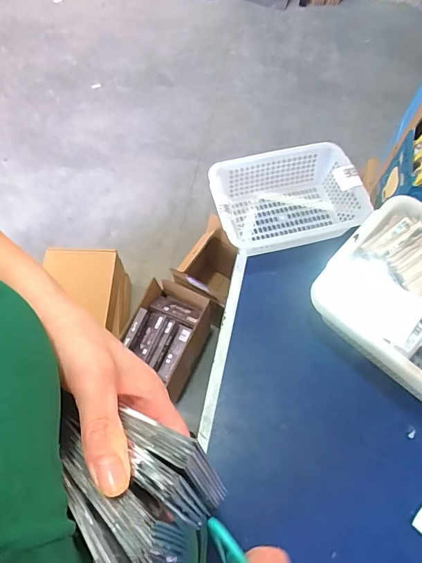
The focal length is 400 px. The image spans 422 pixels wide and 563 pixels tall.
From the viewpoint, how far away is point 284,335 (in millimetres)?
699

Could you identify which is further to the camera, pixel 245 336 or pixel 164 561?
pixel 245 336

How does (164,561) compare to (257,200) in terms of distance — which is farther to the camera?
(257,200)

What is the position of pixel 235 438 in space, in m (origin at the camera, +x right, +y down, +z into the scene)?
(0.038, 0.245, 0.628)

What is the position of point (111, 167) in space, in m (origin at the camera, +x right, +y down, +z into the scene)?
(-0.465, -0.536, 1.890)

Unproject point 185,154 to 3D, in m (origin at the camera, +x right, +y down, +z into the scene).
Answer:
(-0.120, -0.585, 1.860)

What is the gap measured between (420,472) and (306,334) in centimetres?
26.3

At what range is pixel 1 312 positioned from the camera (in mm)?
192

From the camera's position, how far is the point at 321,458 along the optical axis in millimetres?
619

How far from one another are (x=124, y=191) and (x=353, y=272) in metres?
1.369

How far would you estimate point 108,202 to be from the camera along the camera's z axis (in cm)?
177.7

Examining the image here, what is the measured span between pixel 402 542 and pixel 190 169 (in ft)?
5.171

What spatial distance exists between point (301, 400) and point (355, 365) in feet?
0.364

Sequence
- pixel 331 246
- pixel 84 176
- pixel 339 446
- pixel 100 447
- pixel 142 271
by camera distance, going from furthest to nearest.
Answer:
pixel 84 176, pixel 142 271, pixel 331 246, pixel 339 446, pixel 100 447

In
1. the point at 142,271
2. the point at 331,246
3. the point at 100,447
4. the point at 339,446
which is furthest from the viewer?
the point at 142,271

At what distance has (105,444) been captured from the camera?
200mm

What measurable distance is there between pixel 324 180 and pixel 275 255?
20.8 cm

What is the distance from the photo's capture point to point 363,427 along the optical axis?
641mm

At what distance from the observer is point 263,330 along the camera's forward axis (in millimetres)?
707

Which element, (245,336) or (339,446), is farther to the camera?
(245,336)

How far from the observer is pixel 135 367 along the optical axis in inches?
9.76

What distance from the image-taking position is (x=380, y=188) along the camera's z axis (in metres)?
0.912

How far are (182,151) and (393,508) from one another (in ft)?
5.341
